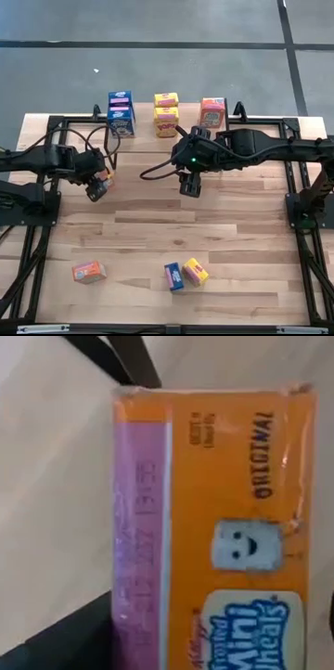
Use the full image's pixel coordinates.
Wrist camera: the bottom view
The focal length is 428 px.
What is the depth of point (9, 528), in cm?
21.3
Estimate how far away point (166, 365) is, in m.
0.21
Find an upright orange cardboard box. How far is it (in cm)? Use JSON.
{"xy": [210, 553], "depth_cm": 8.4}
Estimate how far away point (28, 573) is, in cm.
21.3
